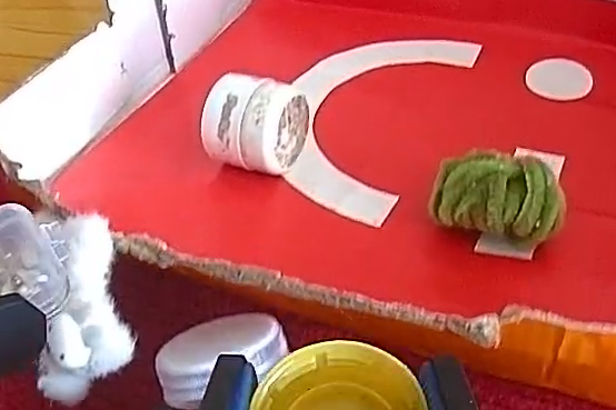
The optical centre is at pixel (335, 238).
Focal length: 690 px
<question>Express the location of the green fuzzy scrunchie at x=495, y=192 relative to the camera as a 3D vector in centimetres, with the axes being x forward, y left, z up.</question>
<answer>(22.2, -5.3, 0.3)</answer>
